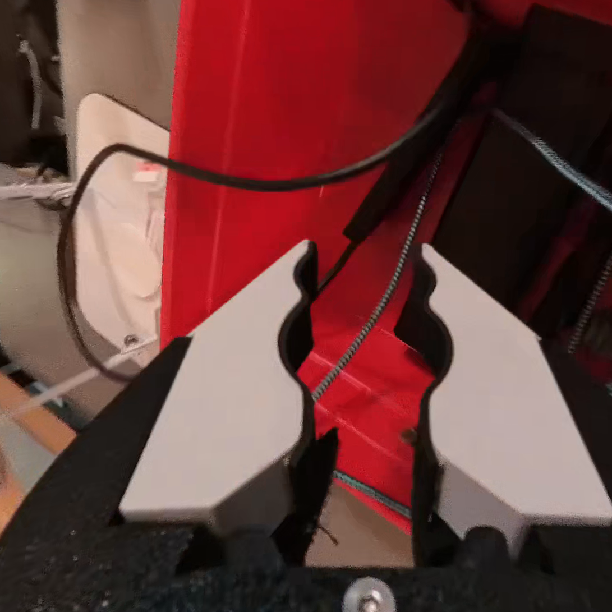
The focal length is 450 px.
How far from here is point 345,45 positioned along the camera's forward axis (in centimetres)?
22.4

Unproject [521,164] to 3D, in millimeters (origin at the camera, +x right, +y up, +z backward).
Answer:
(92, 60, -179)

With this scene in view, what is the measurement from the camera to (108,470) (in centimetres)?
7.3

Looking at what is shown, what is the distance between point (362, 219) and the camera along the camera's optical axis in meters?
0.224

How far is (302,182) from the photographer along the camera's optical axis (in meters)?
0.172

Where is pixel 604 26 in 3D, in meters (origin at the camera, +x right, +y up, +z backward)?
(0.108, 0.101, -0.147)

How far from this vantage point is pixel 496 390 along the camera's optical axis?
0.259 feet

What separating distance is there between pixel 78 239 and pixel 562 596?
0.470 m

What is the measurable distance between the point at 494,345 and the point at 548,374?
1.2cm

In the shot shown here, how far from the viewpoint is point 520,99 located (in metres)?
0.172

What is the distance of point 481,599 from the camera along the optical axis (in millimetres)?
49

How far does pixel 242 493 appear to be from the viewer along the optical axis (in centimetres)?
6.8

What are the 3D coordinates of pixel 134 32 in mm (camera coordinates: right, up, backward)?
(-114, 188, -323)

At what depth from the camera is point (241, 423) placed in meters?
0.079
